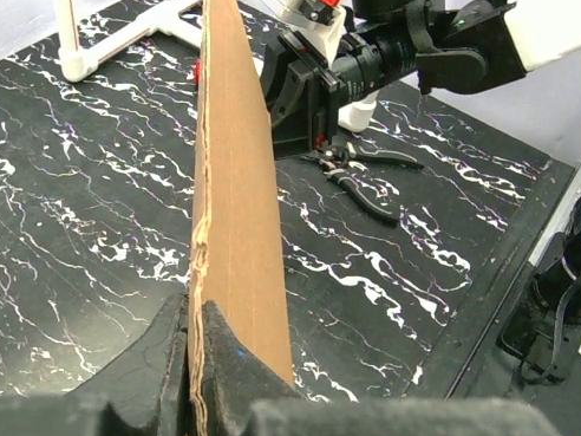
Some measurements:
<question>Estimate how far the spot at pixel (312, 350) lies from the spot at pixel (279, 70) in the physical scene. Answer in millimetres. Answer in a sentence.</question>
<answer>The real-world distance between the spot at pixel (279, 70) and the spot at pixel (312, 350) is approximately 271 mm.</answer>
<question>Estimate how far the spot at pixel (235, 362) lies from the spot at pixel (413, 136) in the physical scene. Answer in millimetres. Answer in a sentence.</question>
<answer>The real-world distance between the spot at pixel (413, 136) and the spot at pixel (235, 362) is approximately 714 mm.</answer>
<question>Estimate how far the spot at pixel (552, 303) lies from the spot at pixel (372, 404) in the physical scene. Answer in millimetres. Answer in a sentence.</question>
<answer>The real-world distance between the spot at pixel (372, 404) and the spot at pixel (552, 303) is approximately 625 mm.</answer>
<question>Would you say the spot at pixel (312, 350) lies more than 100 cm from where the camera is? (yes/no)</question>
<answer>No</answer>
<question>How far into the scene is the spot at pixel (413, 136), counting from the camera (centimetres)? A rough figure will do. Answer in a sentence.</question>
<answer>The distance between the lens and the spot at pixel (413, 136) is 77 cm.</answer>
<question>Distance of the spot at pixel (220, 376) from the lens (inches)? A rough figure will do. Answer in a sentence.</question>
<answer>The spot at pixel (220, 376) appears at a camera distance of 3 in.</answer>
